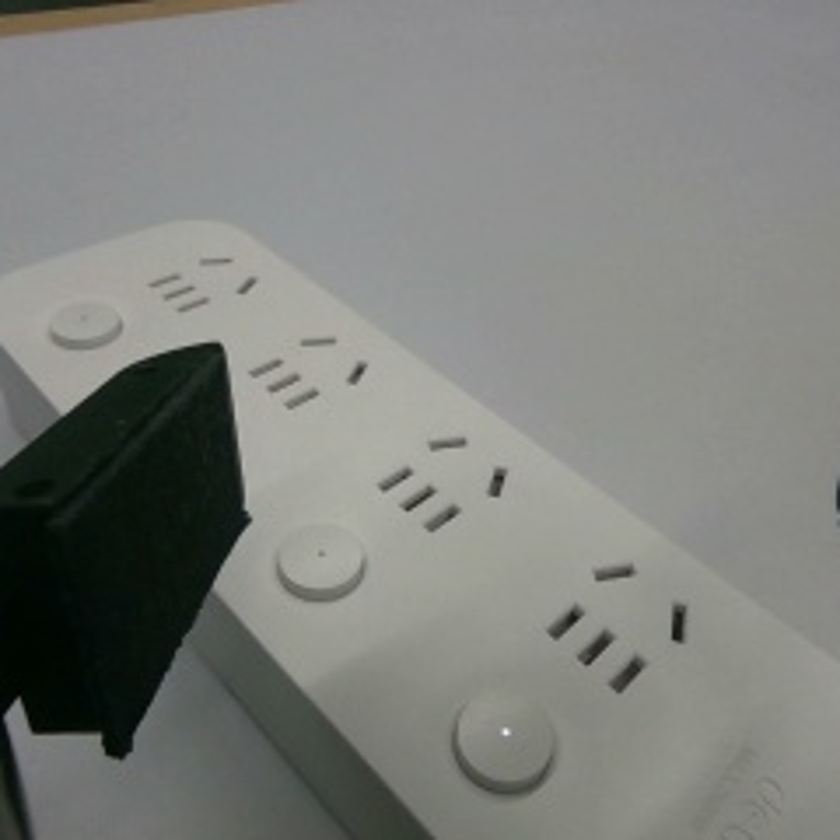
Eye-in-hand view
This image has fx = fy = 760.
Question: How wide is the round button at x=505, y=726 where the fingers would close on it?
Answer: 0.014 metres

